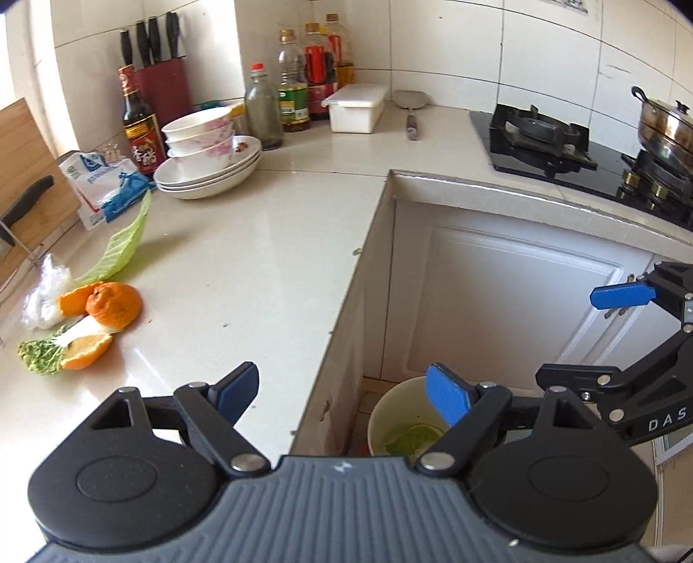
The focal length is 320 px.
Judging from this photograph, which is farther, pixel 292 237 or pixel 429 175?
pixel 429 175

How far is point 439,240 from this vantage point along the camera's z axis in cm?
60.9

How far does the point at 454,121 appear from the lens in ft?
2.324

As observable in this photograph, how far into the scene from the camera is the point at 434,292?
71.1 cm

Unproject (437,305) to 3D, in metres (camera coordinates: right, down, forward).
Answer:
(0.221, 0.033, 0.738)

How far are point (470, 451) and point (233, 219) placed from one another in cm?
39.5

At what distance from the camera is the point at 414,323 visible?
2.640ft

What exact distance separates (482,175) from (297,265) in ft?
1.152

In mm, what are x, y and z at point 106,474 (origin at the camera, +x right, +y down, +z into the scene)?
(-50, 39, 46)

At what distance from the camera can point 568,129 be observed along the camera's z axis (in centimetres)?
57.0

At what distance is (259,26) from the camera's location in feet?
1.619

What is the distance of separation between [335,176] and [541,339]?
0.644 meters

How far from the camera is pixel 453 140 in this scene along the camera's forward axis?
0.590 metres

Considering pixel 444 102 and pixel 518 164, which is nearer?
pixel 518 164

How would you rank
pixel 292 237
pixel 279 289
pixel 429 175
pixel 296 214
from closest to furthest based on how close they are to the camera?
pixel 279 289
pixel 292 237
pixel 296 214
pixel 429 175

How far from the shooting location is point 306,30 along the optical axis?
56.9cm

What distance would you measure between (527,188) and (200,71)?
0.671 meters

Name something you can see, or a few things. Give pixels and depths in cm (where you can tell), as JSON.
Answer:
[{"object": "green stalk", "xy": [43, 355]}, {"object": "orange wedge", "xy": [85, 351], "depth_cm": 21.9}, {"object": "cabbage leaf", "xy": [121, 244], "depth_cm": 34.4}, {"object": "counter", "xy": [268, 243], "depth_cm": 35.3}, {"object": "crumpled white wrapper", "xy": [45, 294]}]
